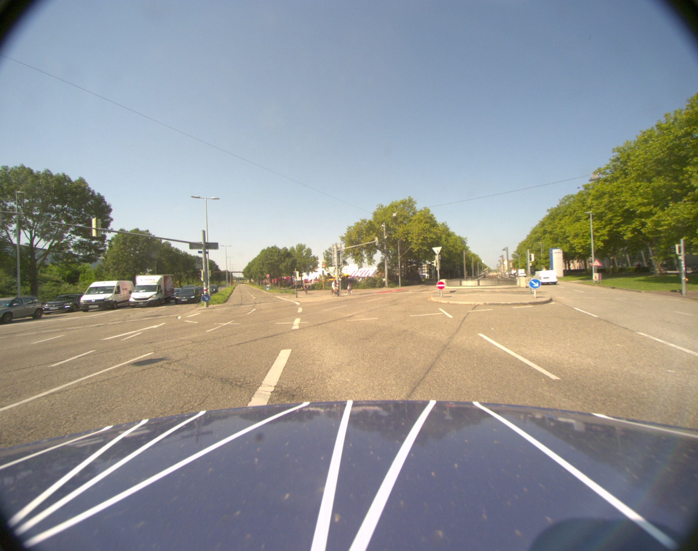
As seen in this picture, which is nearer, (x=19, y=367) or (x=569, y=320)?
(x=19, y=367)

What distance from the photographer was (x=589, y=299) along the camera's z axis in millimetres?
15793

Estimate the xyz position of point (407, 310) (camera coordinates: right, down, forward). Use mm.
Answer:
(3122, 1782, 13438)

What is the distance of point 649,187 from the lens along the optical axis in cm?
2613

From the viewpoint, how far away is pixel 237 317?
13851 mm

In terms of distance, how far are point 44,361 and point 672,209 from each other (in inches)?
1430

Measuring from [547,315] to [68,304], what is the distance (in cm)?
3356

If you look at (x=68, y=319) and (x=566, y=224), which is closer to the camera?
(x=68, y=319)

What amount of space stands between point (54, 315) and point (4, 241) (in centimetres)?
750

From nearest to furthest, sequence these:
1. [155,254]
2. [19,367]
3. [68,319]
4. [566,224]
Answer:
1. [19,367]
2. [68,319]
3. [566,224]
4. [155,254]

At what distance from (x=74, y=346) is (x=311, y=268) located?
42.0 metres

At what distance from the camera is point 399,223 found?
49812 mm

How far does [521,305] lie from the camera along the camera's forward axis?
13.1 m

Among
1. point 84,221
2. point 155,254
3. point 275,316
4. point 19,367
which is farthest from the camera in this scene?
point 155,254

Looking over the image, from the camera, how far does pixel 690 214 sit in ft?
58.1

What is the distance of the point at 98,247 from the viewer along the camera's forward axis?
26202 mm

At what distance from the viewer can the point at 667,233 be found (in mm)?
20679

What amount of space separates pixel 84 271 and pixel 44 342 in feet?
150

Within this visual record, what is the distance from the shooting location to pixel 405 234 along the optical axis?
55.0 meters

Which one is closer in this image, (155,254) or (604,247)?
(604,247)

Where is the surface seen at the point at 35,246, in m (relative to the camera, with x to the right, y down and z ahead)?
(-29.39, -3.01, 22.91)

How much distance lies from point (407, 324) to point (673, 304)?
15.4 m

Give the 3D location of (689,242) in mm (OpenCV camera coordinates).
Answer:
(25752, -2687, 18611)
